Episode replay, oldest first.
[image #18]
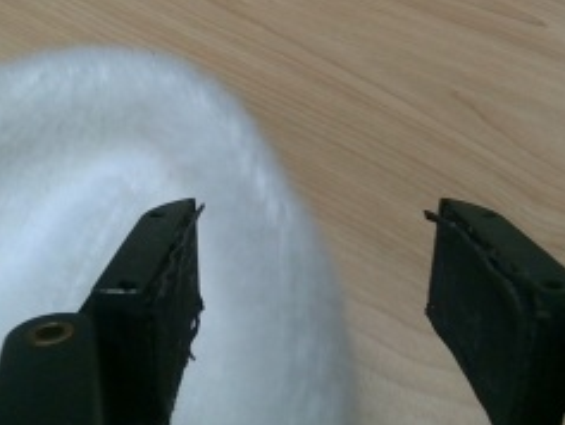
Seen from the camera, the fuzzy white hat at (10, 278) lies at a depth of 0.170 metres.
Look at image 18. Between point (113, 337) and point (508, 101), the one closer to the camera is point (113, 337).
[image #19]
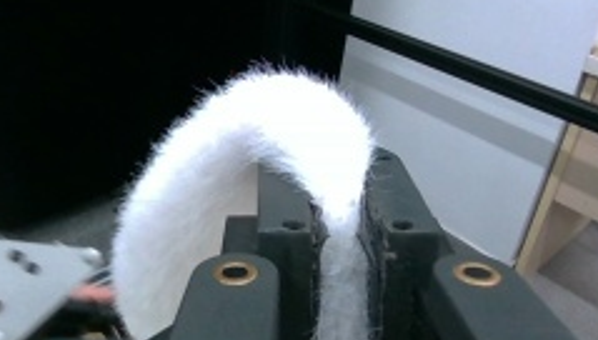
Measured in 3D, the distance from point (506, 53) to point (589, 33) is 0.193 metres.
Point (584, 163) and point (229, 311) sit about 1.443 metres from each other.
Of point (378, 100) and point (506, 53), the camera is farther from point (378, 100).
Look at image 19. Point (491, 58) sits 1.371 metres from the camera.
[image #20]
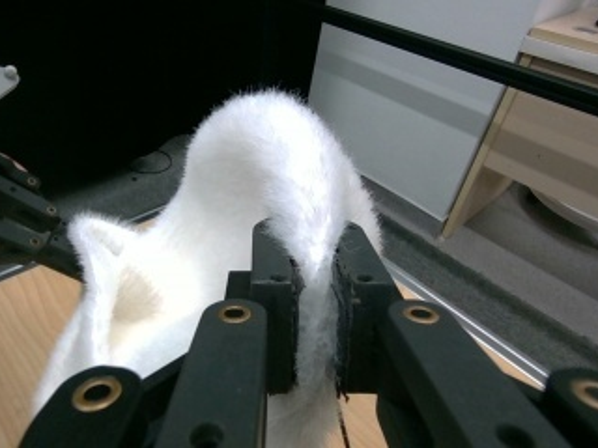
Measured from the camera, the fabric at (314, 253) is 0.096 metres away.
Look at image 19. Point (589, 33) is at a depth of 1.191 metres.
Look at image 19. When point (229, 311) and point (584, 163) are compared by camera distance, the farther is point (584, 163).
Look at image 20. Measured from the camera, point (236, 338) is 0.063 metres away.
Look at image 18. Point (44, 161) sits 0.189 metres from the camera.
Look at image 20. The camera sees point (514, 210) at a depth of 1.724 metres.
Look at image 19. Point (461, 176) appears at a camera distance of 1.570 metres.
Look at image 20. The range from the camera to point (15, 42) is 1.080 metres.
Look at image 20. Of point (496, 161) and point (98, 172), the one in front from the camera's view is point (496, 161).
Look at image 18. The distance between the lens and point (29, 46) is 0.212 metres.
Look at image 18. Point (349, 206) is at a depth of 0.190 metres.
